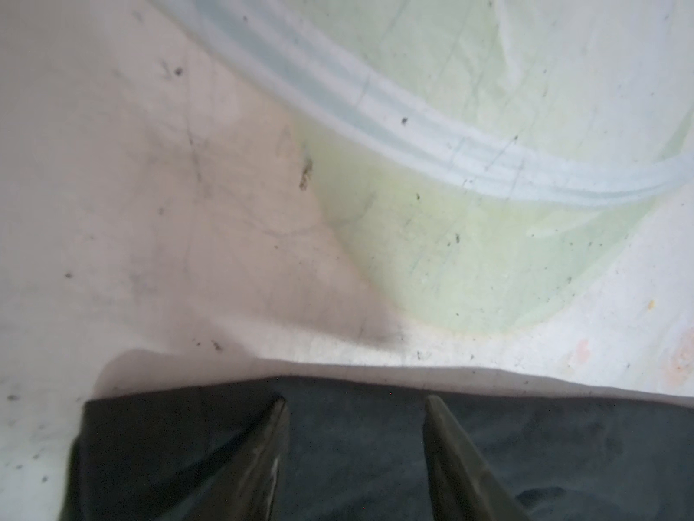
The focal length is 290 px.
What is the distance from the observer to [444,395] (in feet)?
0.41

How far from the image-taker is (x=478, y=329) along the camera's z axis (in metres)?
0.12

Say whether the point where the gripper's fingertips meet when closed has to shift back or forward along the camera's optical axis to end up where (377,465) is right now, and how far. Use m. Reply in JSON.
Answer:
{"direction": "forward", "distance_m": 0.018}

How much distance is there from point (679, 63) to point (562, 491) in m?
0.22

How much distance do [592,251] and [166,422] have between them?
182 mm

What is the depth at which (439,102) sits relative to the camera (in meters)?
0.09

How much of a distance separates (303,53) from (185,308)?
70 mm

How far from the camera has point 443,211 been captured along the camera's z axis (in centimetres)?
10.1

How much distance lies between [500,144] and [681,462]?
314 millimetres

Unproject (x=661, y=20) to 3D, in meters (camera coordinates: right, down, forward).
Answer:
(0.130, -0.092, 0.113)

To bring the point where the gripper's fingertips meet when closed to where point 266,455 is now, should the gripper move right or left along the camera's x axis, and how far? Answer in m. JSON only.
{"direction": "left", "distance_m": 0.022}

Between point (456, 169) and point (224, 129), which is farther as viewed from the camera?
point (456, 169)

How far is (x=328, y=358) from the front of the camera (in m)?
0.10

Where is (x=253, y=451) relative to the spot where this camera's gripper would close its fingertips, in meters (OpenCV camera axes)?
(-0.025, -0.005, -0.023)

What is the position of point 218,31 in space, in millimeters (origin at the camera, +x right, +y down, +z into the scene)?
(-30, -50, 67)

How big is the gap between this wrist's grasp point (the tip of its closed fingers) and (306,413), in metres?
0.02

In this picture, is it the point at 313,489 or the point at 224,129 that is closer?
the point at 224,129

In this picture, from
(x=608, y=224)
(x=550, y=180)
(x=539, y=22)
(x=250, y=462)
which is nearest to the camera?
(x=250, y=462)

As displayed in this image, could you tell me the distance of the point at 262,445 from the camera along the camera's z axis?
0.244 feet

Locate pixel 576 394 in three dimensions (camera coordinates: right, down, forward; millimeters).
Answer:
(134, 73, 168)

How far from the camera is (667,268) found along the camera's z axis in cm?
16.6

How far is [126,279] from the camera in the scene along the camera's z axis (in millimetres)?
75

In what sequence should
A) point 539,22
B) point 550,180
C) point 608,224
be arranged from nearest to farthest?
point 539,22
point 550,180
point 608,224

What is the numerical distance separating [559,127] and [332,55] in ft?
0.30

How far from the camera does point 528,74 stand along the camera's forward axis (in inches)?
3.86

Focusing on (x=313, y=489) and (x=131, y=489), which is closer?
(x=131, y=489)

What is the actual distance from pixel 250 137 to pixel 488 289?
4.05 inches
